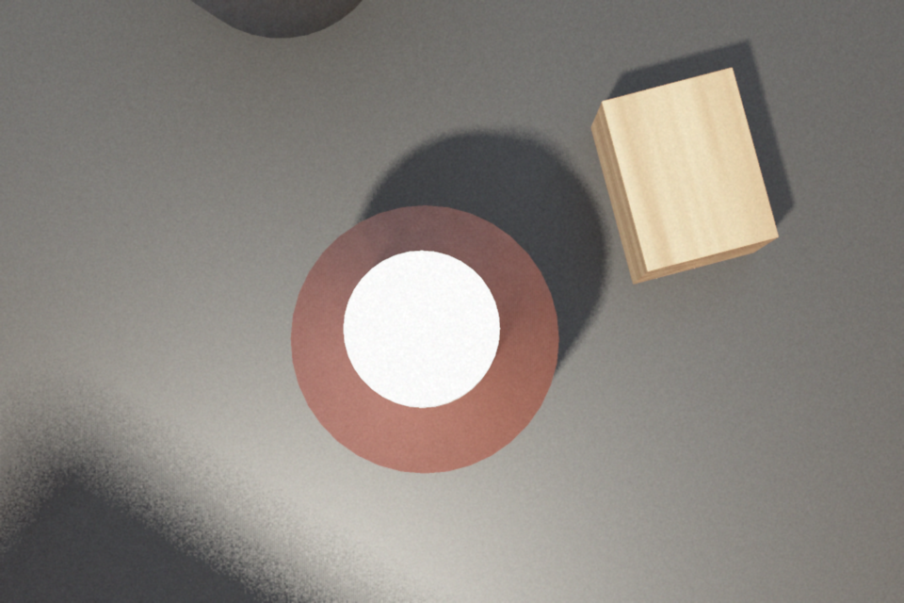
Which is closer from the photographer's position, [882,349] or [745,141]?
[745,141]

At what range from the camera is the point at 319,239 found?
1.759 feet

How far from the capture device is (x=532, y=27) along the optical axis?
540mm

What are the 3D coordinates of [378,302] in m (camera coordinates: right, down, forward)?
(-0.014, 0.000, 0.401)

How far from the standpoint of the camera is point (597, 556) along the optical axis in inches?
20.89

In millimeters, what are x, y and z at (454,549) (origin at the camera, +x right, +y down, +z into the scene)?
(1, 63, 531)

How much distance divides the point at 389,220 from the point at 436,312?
44 mm

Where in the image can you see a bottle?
(425, 339)

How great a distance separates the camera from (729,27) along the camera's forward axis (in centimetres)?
54.0

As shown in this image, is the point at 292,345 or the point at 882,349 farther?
the point at 882,349

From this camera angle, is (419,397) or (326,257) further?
(326,257)

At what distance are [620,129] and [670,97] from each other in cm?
1.4

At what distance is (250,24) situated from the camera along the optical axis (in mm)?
503

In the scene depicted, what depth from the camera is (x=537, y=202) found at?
53.7 centimetres

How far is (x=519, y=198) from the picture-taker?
0.537 metres

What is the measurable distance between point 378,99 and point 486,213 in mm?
41

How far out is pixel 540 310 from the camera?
43.6cm

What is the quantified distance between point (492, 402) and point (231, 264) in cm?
13.1
